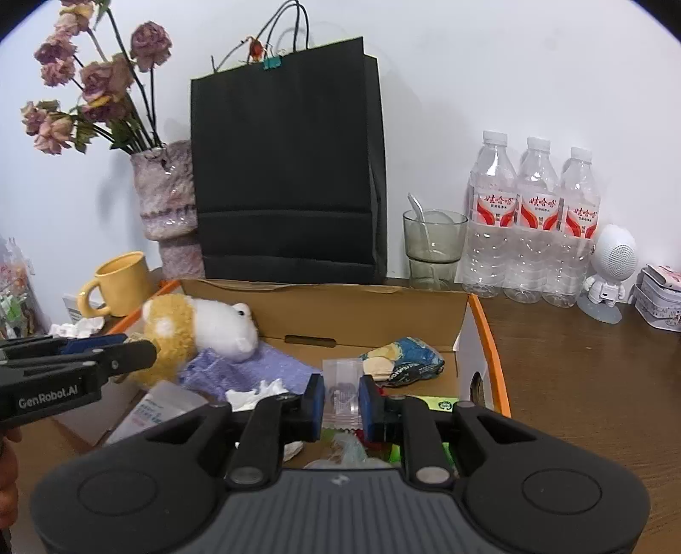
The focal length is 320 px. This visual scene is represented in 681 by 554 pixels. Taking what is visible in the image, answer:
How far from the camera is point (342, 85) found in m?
0.276

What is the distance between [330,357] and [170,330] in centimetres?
16.2

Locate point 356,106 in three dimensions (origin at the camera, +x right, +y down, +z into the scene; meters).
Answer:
(0.016, -0.208, 0.282)

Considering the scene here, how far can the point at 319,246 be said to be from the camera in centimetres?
37.9

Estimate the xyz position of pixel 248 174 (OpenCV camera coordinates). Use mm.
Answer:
(-117, -167, 362)

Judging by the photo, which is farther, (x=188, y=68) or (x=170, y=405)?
(x=188, y=68)

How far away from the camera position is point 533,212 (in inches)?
13.23

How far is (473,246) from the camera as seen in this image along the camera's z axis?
38.7cm

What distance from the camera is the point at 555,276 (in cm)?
37.7

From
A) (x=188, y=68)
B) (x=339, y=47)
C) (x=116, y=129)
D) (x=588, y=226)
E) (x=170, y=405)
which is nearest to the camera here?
(x=170, y=405)

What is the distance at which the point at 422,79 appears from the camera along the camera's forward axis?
0.336 meters

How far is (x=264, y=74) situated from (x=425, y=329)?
1.152 ft

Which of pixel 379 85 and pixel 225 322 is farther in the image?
pixel 379 85

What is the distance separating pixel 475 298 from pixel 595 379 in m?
0.176

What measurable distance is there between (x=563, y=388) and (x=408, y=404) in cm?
26.3

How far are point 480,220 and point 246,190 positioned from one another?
0.983 feet

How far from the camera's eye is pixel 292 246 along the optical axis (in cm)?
39.2

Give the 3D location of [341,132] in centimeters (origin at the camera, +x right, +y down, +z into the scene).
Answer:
(0.0, -18.6, 30.3)

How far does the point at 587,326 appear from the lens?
33.7cm

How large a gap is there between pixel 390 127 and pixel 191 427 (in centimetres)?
43.3

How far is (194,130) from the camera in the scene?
13.71 inches

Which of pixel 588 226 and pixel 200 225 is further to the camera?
pixel 200 225

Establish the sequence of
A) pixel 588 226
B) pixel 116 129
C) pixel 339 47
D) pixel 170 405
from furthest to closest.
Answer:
pixel 116 129, pixel 588 226, pixel 339 47, pixel 170 405
